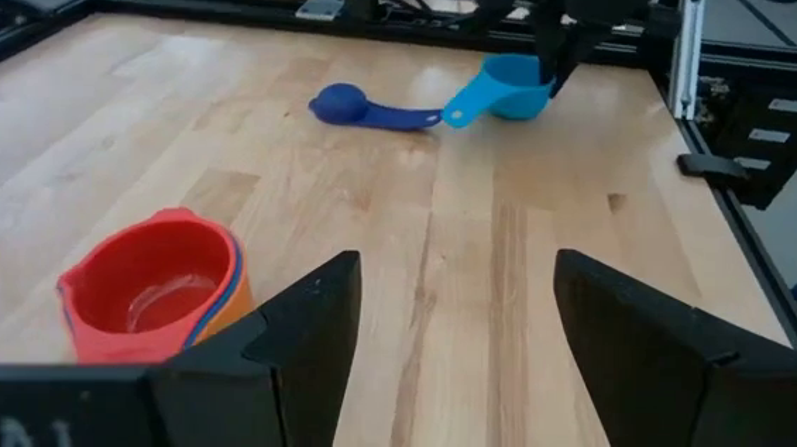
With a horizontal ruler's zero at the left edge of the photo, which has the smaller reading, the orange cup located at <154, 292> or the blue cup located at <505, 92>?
the orange cup
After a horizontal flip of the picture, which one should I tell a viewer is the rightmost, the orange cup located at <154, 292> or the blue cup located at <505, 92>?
the orange cup
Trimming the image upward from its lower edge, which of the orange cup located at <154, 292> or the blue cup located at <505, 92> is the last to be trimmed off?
the blue cup
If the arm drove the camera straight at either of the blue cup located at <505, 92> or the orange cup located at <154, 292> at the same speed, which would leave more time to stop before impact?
the blue cup
